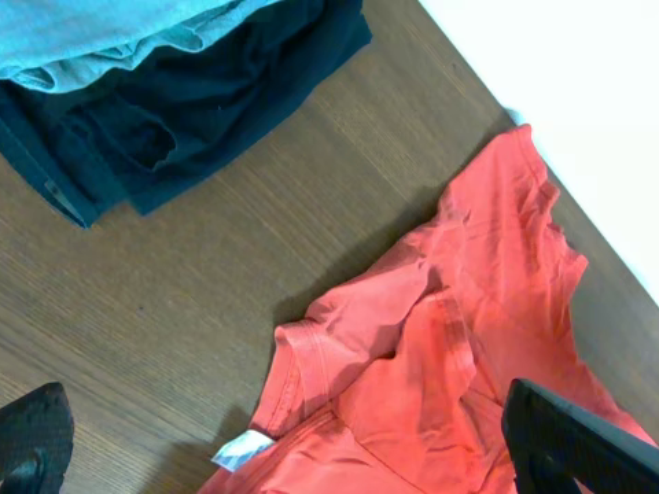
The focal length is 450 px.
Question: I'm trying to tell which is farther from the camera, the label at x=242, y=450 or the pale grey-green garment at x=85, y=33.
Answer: Probably the label.

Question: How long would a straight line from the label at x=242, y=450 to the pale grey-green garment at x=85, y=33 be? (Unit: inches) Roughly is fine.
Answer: Roughly 11 inches in a straight line.

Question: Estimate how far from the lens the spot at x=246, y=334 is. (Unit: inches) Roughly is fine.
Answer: The depth is 13 inches.

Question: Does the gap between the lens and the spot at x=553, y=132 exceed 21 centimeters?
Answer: Yes

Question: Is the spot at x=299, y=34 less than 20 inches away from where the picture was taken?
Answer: Yes

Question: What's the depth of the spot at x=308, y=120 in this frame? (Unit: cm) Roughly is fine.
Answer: It's about 35 centimeters away.

